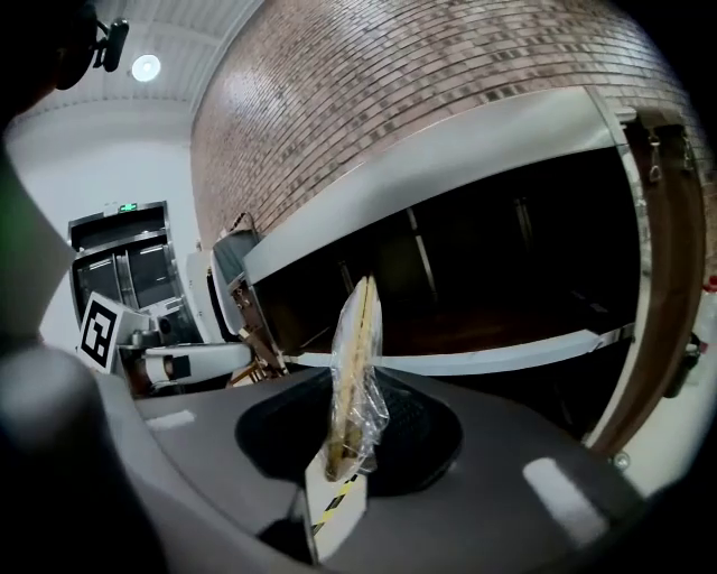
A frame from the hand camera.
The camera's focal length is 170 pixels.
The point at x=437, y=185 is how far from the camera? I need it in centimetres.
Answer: Approx. 15.9 cm.
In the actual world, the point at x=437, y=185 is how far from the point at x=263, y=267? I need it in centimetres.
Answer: Approx. 37.7 cm.
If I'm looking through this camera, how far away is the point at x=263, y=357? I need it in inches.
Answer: Approx. 19.7 in.
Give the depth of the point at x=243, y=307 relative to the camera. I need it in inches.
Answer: Approx. 22.1 in.
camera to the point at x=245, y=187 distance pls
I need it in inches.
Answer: Approx. 46.9 in.
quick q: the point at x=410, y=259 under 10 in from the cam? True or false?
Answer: False.
